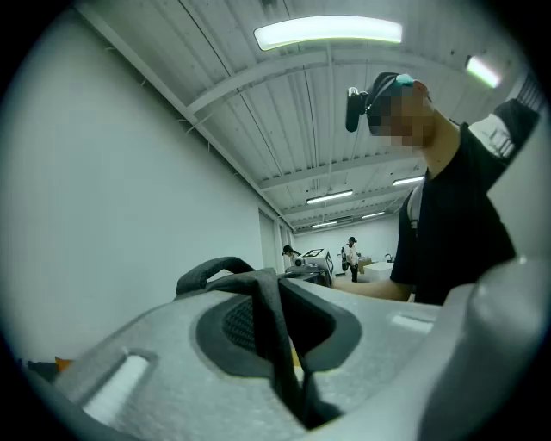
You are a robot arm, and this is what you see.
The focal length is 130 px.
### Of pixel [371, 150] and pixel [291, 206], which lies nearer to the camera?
Pixel [371, 150] is closest.

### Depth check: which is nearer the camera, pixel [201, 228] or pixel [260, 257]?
Pixel [201, 228] sits closer.

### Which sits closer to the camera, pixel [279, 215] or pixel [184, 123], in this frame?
It's pixel [184, 123].

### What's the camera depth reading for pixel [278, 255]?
It's about 3.86 metres away.

